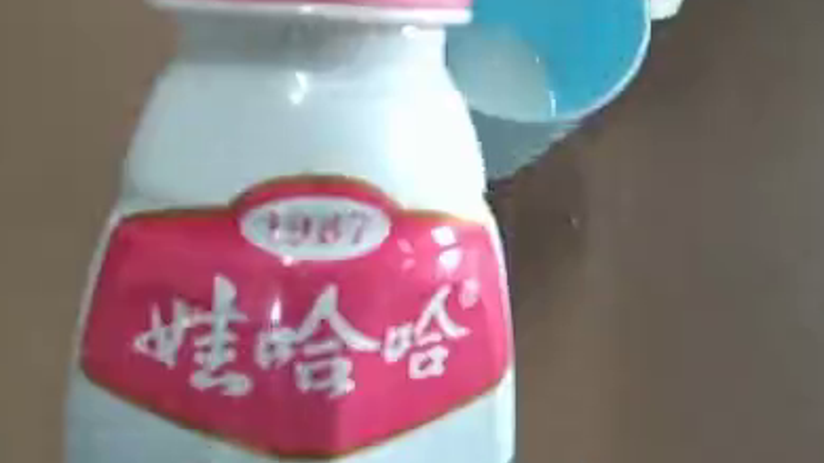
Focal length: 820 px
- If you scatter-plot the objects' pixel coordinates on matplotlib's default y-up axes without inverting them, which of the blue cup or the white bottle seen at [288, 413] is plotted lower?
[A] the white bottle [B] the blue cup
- [B]
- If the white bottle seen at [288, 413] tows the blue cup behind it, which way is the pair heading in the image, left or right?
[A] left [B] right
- [A]
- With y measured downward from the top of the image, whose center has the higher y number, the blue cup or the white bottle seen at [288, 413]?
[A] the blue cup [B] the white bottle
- [B]
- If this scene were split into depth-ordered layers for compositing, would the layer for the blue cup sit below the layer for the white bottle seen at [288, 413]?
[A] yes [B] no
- [A]
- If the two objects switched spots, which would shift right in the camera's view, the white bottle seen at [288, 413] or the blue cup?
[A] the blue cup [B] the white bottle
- [B]
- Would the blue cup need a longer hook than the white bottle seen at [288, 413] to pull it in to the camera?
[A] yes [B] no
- [A]
